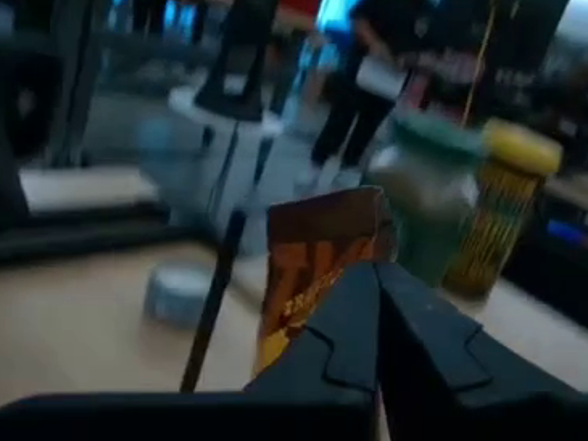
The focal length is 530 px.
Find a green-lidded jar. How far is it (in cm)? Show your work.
Location: (422, 168)
Edges: (365, 170), (470, 215)
Span in pixels = sqrt((470 - 365)**2 + (215 - 170)**2) = 114 px
Physical span ~ 5.0 cm
Distance = focal length * physical span / span in pixels = 530 * 5.0 / 114 = 23.2 cm
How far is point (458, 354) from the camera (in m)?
0.07
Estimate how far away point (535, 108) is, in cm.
253.1
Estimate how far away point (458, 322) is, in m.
0.08
